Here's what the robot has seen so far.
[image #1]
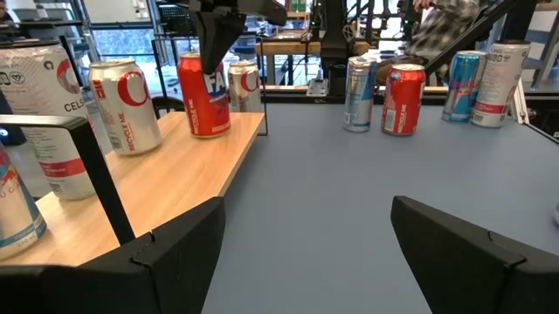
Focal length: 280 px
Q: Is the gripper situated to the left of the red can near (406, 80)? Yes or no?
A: yes
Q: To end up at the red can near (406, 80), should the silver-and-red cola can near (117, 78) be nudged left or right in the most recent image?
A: right
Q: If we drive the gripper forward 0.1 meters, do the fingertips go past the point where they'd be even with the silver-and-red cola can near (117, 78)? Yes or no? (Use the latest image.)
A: no
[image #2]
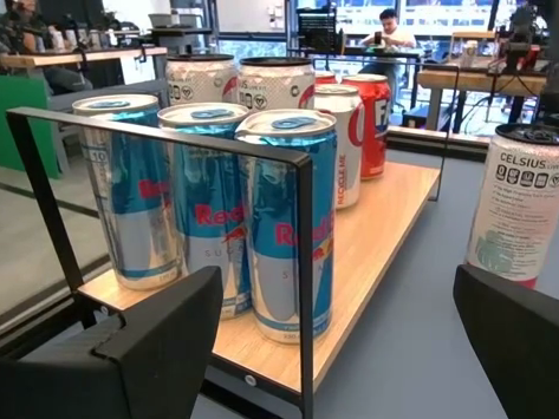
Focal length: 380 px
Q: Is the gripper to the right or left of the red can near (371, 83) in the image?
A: left
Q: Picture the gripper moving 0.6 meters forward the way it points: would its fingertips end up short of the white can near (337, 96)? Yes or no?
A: no
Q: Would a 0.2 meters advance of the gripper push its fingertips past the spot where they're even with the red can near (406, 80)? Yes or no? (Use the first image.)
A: no
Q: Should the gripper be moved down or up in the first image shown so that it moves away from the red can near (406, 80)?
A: down
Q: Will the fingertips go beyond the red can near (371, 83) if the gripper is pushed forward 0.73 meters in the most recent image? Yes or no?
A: yes
